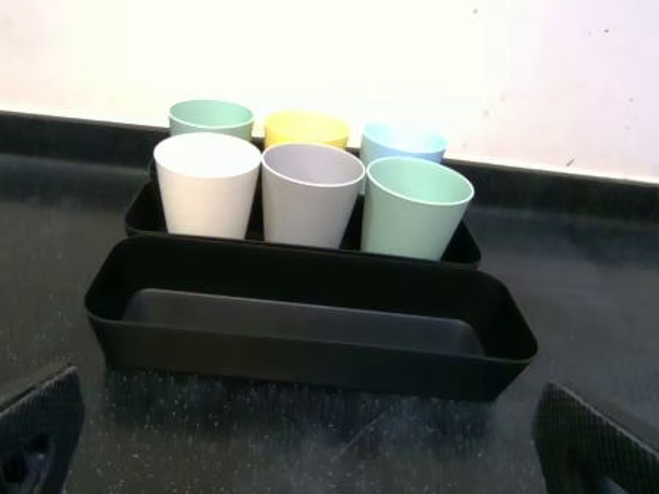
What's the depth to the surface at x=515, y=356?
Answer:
0.292 m
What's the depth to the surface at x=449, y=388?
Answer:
0.285 m
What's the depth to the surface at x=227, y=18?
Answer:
0.421 m
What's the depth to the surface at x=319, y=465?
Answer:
0.240 m
